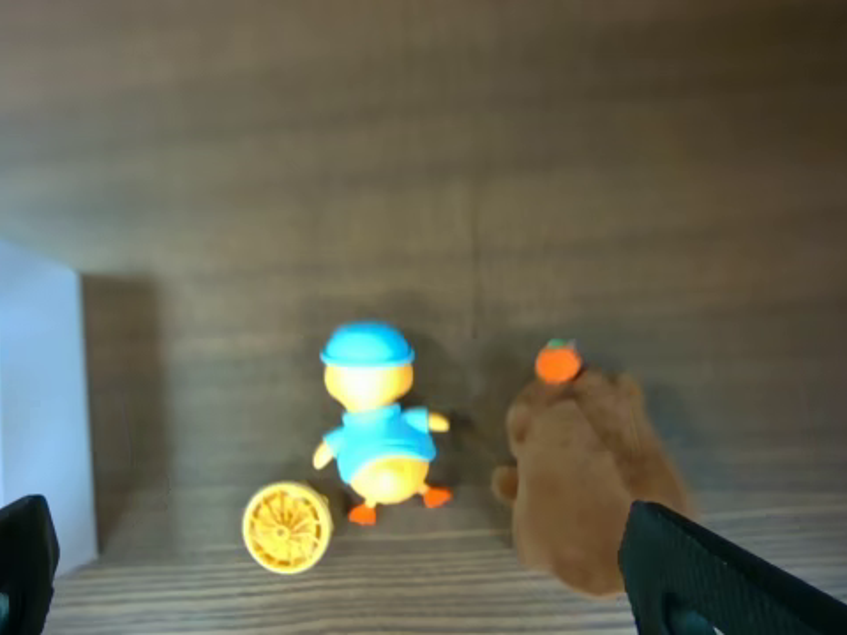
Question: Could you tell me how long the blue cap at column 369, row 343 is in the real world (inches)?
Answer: 1.7 inches

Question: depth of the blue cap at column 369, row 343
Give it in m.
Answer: 0.320 meters

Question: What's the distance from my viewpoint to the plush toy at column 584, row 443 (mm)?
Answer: 272 millimeters

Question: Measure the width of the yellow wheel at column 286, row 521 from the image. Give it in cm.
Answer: 5.1 centimeters

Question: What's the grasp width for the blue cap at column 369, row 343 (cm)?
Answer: 2.6 centimeters

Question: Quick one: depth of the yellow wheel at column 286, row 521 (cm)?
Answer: 33.0 centimeters

